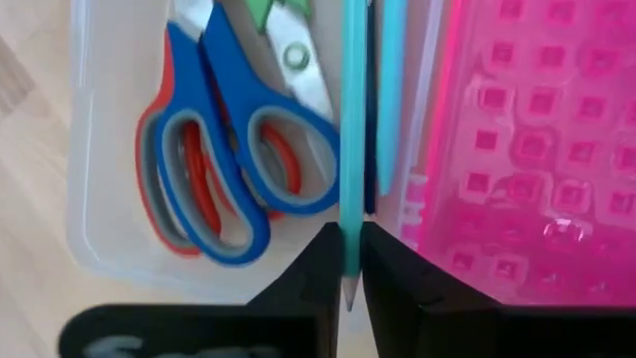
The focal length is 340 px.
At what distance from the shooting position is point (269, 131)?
13.1 cm

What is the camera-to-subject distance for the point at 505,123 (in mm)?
126

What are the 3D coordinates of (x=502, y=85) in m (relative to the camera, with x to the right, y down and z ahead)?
(0.069, -0.035, 0.125)

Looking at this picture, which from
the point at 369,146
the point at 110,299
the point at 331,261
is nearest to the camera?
the point at 331,261

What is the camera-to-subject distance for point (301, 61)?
131 mm

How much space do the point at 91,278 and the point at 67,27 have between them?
0.130 metres

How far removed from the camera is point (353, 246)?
0.101 metres

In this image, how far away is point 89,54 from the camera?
0.164 m

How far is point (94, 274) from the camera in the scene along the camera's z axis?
17.7cm

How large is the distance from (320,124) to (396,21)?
4.4 centimetres

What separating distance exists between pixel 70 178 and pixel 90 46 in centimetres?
6.9

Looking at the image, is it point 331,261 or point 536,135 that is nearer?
point 331,261

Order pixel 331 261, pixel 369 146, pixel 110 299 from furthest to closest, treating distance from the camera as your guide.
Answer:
pixel 110 299, pixel 369 146, pixel 331 261

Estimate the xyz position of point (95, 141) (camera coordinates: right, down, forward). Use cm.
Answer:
(-11.4, -1.9, 16.9)

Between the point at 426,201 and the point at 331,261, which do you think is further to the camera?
the point at 426,201

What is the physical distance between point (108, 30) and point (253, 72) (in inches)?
3.61

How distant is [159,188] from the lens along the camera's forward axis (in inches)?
5.34

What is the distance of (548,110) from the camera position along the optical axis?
0.123 meters

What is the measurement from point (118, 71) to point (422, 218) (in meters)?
0.158

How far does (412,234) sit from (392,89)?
0.057 metres

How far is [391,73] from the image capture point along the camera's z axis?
0.115 metres

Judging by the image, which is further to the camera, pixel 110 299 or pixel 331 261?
pixel 110 299

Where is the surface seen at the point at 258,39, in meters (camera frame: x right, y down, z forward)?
(-0.025, -0.057, 0.137)
